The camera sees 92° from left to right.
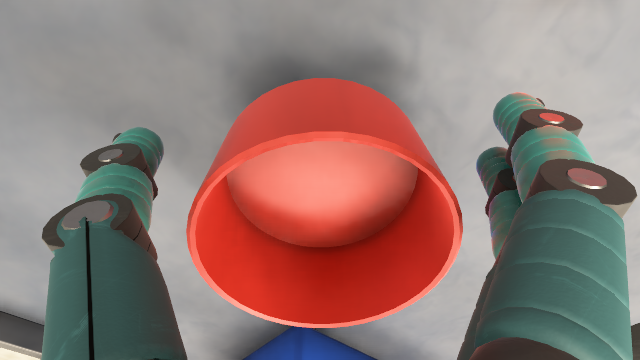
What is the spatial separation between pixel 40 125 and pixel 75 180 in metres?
0.041

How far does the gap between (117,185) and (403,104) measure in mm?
154

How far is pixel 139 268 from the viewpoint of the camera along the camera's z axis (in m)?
0.068

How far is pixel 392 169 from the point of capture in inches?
5.96

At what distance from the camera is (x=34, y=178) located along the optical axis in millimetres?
214

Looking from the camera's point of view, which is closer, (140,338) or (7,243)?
(140,338)

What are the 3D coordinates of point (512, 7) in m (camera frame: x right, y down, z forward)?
(0.098, -0.088, 0.159)

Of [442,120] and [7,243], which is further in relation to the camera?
[7,243]

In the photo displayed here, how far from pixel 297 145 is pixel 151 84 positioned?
3.99 inches

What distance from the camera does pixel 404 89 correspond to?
18.3 centimetres

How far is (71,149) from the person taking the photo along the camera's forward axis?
20.2cm

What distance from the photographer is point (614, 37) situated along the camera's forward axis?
0.168 m

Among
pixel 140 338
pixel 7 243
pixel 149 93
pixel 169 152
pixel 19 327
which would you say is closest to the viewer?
pixel 140 338

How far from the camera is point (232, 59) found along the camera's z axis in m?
0.172

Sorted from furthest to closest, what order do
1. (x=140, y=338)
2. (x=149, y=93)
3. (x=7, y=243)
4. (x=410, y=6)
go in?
1. (x=7, y=243)
2. (x=149, y=93)
3. (x=410, y=6)
4. (x=140, y=338)

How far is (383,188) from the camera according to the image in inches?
6.21

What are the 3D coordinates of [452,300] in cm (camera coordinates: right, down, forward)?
(12.8, 11.7, 30.2)

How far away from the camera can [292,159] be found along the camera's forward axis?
14.7 cm

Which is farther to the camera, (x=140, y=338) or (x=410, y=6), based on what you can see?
(x=410, y=6)

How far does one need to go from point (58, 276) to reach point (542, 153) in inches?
4.59

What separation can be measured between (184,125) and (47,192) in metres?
0.120

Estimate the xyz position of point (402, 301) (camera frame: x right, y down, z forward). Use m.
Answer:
(0.036, 0.053, 0.136)

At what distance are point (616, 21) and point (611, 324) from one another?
0.648 feet
